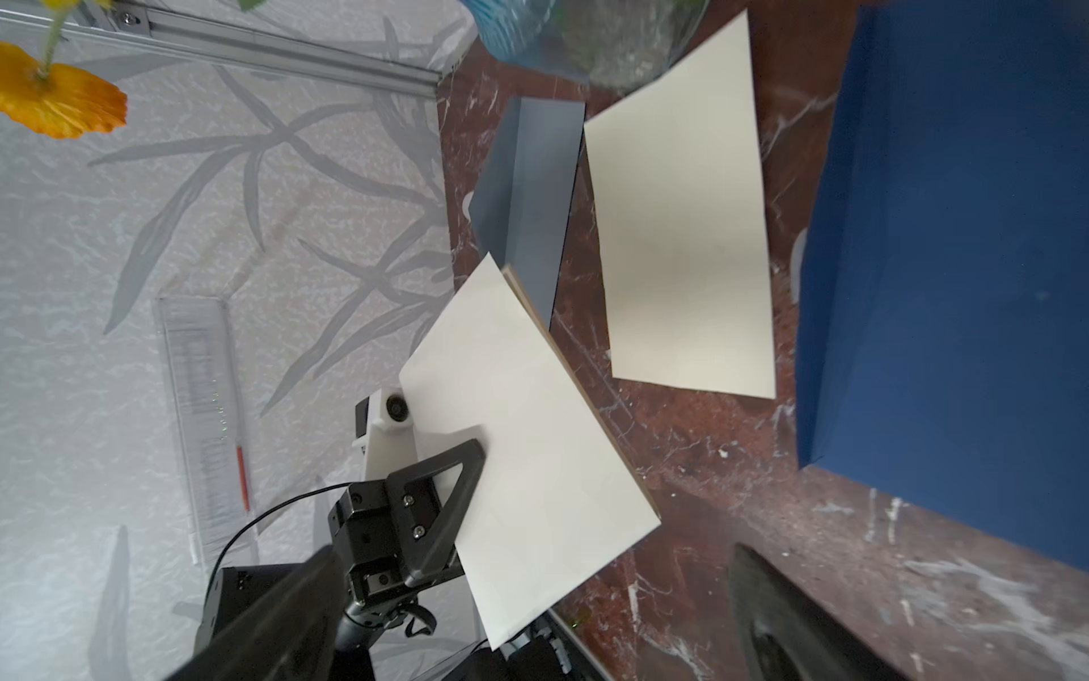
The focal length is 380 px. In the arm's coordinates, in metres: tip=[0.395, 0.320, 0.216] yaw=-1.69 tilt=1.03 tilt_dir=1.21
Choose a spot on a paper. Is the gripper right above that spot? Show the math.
Paper: pixel (671, 147)
Going straight down, the gripper lands at: (869, 392)
Error right in the picture ≈ -0.137 m
Error up in the picture ≈ 0.131 m
Picture right, in the arm's axes = (cos(yaw), sin(yaw)) = (cos(-1.69), sin(-1.69)) = (-0.119, -0.993)
Picture up, in the arm's axes = (-sin(yaw), cos(yaw)) = (0.993, -0.119)
Move = error right × picture right + error up × picture up = -0.137 × (-0.119, -0.993) + 0.131 × (0.993, -0.119) = (0.146, 0.120) m
New position = tip + move = (0.395, 0.320) + (0.146, 0.120) = (0.541, 0.440) m
Distance to move = √(0.146² + 0.120²) = 0.189 m
Lined up (within 0.02 m)? 0.189 ≥ 0.02, so no
